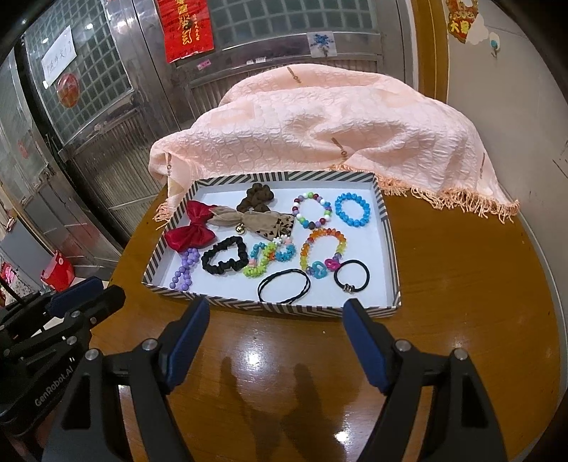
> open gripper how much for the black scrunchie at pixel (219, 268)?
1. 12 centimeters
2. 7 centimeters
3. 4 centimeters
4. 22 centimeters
2
